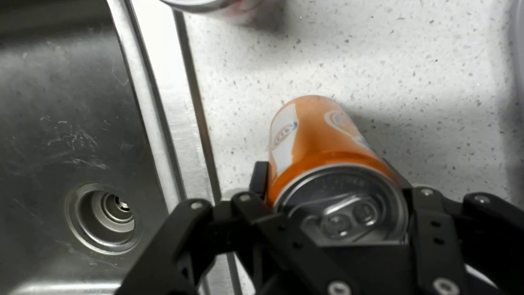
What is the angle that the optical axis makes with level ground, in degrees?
70
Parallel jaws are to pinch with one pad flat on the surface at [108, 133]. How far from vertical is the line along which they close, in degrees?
3
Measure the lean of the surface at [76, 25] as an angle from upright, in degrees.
45
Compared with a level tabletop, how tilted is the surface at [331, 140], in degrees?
83
